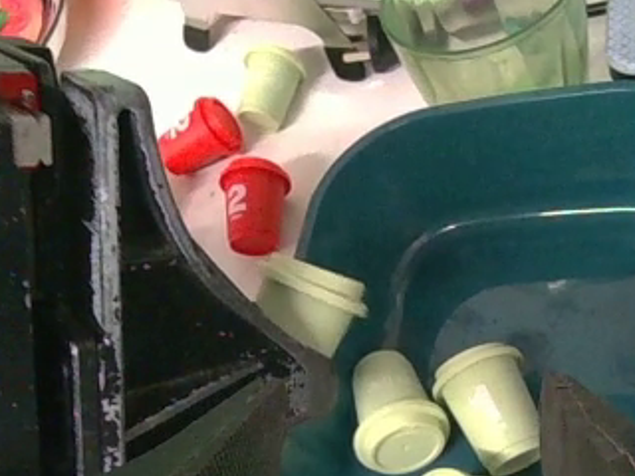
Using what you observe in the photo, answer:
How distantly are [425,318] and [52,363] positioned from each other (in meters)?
0.200

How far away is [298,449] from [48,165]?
15.7 centimetres

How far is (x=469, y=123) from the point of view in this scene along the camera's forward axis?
315mm

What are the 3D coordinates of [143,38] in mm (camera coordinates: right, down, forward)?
(-120, -139, 582)

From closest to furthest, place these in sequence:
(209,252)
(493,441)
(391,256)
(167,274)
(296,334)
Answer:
(167,274)
(296,334)
(493,441)
(391,256)
(209,252)

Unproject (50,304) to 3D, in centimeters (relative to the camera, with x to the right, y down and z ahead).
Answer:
(-5.4, 1.4, 16.5)

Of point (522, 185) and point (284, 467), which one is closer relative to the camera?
point (284, 467)

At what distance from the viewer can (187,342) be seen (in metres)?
0.181

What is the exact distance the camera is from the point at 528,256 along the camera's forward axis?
0.330 m

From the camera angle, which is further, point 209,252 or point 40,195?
point 209,252

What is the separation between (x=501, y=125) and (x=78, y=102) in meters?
0.197

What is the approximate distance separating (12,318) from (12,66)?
0.046 metres

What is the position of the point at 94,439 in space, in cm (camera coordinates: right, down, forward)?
(-4.5, 4.1, 16.1)

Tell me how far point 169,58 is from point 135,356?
409mm

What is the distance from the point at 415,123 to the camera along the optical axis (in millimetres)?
320

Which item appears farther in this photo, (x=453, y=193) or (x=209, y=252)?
(x=209, y=252)

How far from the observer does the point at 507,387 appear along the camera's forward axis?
0.270 m

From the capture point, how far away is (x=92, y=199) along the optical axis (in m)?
0.155

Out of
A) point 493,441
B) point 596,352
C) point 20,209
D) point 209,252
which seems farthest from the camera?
point 209,252

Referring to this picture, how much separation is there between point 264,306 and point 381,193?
11.8cm

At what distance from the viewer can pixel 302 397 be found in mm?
206

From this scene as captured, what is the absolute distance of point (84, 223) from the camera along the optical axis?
6.20 inches

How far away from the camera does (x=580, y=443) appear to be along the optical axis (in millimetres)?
107
